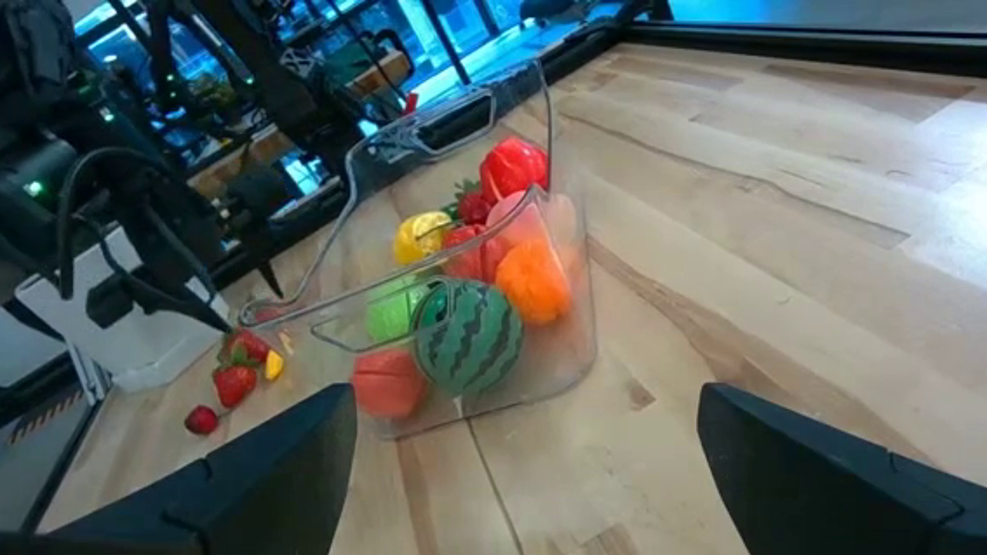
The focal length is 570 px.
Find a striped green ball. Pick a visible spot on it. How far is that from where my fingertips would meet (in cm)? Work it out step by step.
Where the fingertips would meet: at (546, 409), depth ≈ 10.9 cm
Striped green ball: at (467, 347), depth ≈ 28.8 cm
Ahead = object depth − fingertip depth = 28.8 − 10.9 = 17.9 cm
Right of the fingertips ≈ -2.2 cm
Down from the fingertips ≈ -0.1 cm
Total distance = √(ahead² + right² + down²) = √(17.9² + (-2.2)² + (-0.1)²) = 18.0 cm
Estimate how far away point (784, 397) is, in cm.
23.6
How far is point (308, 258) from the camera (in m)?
0.652
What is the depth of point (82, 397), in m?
0.637
